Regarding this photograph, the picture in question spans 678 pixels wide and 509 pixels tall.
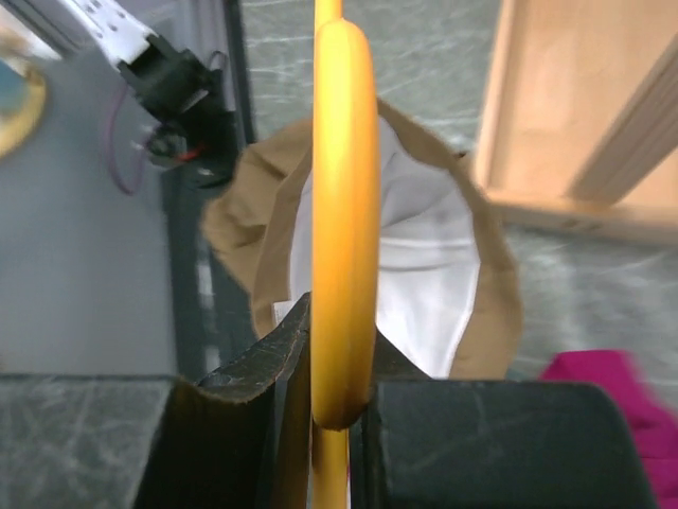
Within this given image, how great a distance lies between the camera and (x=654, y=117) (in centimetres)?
28.7

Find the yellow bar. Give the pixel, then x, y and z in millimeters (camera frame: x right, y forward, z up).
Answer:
(344,234), at (0, 59, 2)

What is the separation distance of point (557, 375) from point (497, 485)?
0.361 meters

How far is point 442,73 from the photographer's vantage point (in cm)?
56.0

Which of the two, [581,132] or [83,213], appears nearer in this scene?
[581,132]

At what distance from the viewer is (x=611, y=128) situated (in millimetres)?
324

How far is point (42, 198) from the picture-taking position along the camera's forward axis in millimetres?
646

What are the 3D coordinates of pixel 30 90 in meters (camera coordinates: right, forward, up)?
(-0.549, 0.712, 0.280)

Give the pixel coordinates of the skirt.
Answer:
(493, 298)

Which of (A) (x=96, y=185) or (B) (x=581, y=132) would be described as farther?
(A) (x=96, y=185)

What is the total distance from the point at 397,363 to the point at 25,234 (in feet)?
2.440

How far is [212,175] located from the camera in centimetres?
58.1

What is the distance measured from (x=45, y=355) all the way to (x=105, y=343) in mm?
94

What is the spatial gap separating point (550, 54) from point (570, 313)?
13.07 inches

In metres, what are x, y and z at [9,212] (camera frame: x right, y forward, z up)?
(-0.537, 0.653, 0.063)

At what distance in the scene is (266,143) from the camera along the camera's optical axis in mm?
516

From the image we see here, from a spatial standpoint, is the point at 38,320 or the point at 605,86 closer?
the point at 605,86

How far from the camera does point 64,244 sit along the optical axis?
608 mm

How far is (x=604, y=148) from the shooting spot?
0.339 m
